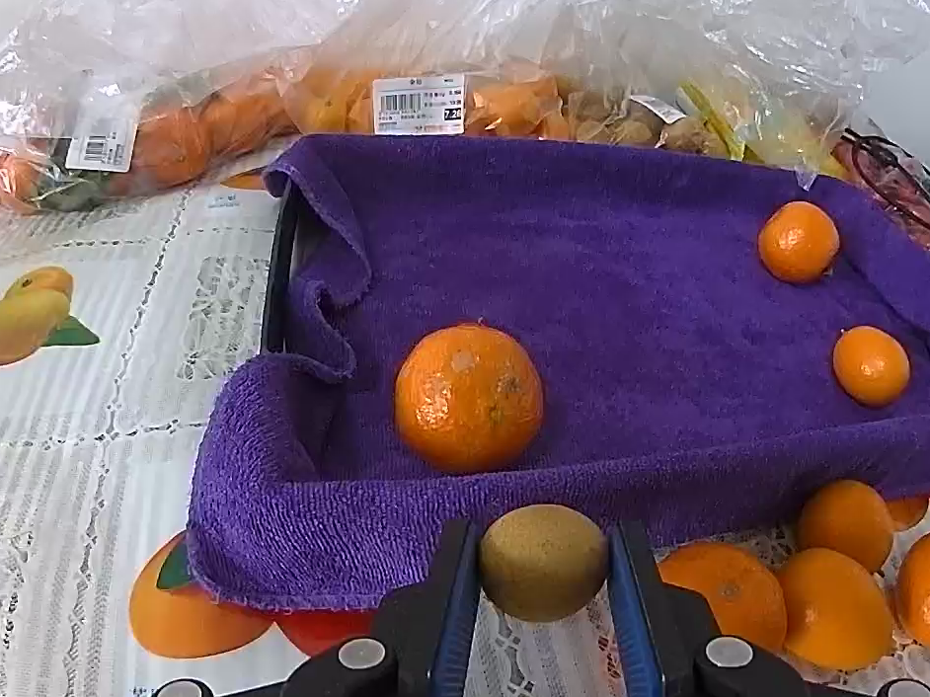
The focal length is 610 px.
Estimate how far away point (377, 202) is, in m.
0.27
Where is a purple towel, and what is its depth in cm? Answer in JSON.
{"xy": [697, 408], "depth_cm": 21.9}
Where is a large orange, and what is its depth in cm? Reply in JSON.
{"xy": [466, 390], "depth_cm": 15.7}
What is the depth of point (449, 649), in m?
0.08
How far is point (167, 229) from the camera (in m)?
0.25
